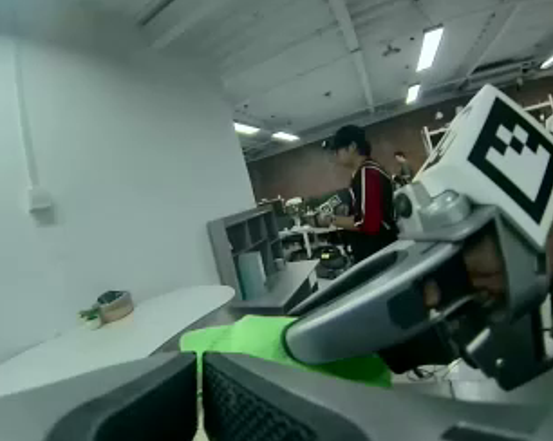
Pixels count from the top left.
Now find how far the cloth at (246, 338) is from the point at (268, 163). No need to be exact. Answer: It's about 5.9 m.
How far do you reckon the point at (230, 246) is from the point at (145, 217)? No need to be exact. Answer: About 0.7 m.
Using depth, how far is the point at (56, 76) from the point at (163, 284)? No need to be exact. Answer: About 1.3 m, straight-line.
